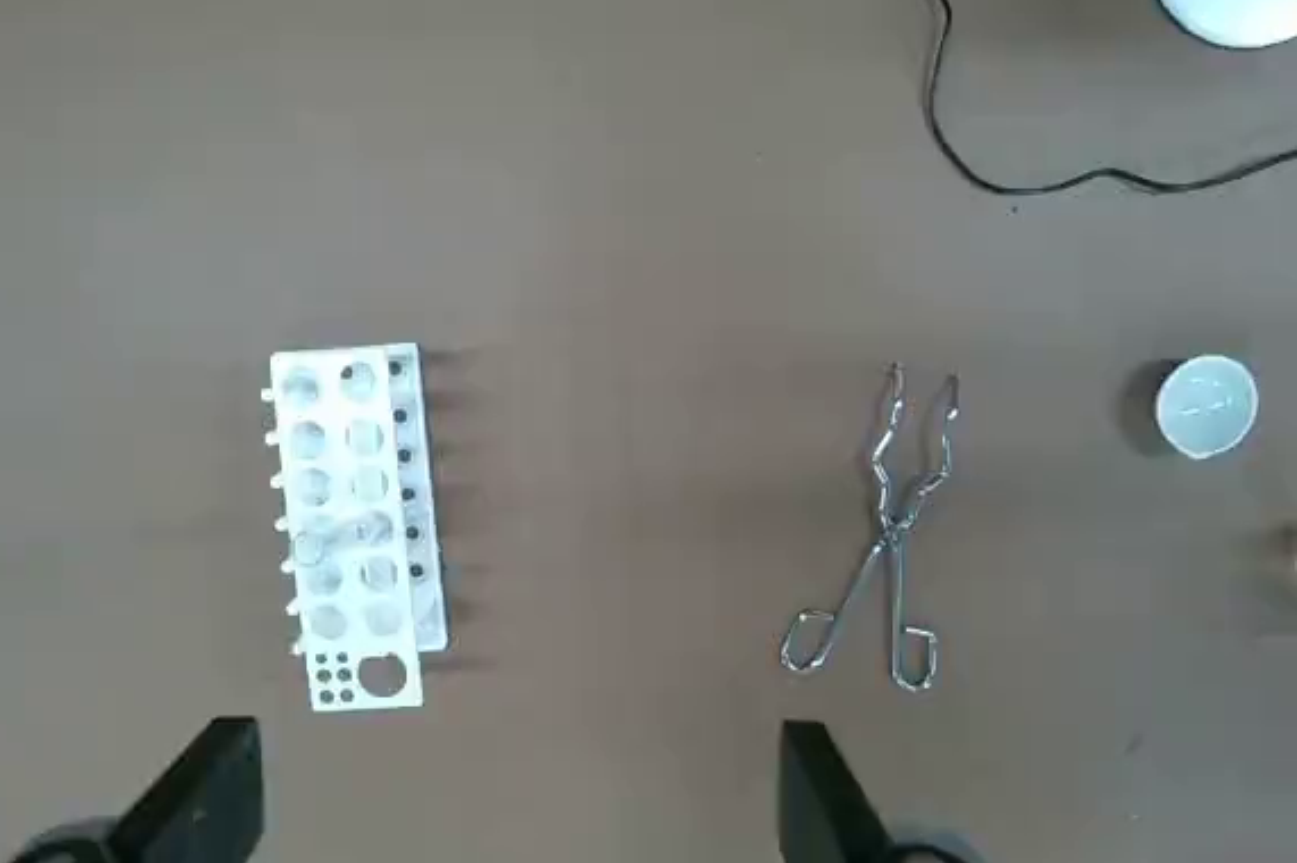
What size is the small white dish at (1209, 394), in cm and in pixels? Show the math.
Real span ≈ 6.8 cm
Opposite edges: (1170, 443), (1245, 367)
Apparent span = √((1245 − 1170)² + (443 − 367)²) = 107 px
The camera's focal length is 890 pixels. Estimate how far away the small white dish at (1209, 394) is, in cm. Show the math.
Distance = focal length × real span ÷ apparent span = 890 × 6.8 ÷ 107 = 56.6 cm
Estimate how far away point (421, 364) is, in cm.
61.0
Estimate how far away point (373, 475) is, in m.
0.529
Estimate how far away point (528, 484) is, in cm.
62.2
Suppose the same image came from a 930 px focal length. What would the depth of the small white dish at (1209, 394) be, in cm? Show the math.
Distance = focal length × real span ÷ apparent span = 930 × 6.8 ÷ 107 = 59.1 cm
